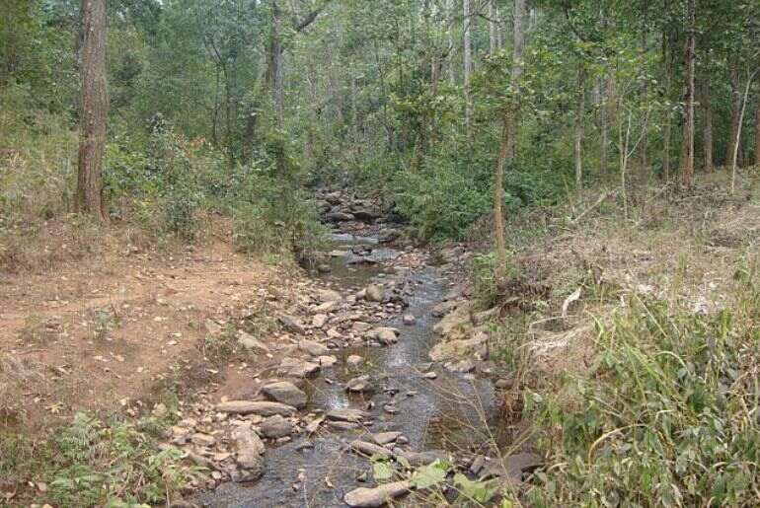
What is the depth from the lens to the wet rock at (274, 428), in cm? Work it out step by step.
Opposite edges: (259, 431), (293, 424)
Real size across the line of sight ~ 31.7 cm
Size in the image = sqrt((293 - 259)**2 + (431 - 424)**2) = 35 px
Focal length ~ 620 px
Depth = focal length * real size / size in the image = 620 * 31.7 / 35 = 561.5 cm
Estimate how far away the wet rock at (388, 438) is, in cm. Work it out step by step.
Opposite edges: (371, 437), (401, 434)
Real size across the line of sight ~ 26.6 cm
Size in the image = sqrt((401 - 371)**2 + (437 - 434)**2) = 30 px
Depth = focal length * real size / size in the image = 620 * 26.6 / 30 = 549.7 cm
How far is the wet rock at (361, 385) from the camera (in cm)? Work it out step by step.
Opposite edges: (345, 388), (372, 380)
Real size across the line of sight ~ 30.8 cm
Size in the image = sqrt((372 - 345)**2 + (388 - 380)**2) = 28 px
Depth = focal length * real size / size in the image = 620 * 30.8 / 28 = 682.0 cm
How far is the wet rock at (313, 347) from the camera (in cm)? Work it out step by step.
Opposite edges: (298, 342), (328, 353)
Real size across the line of sight ~ 39.1 cm
Size in the image = sqrt((328 - 298)**2 + (353 - 342)**2) = 32 px
Depth = focal length * real size / size in the image = 620 * 39.1 / 32 = 757.6 cm
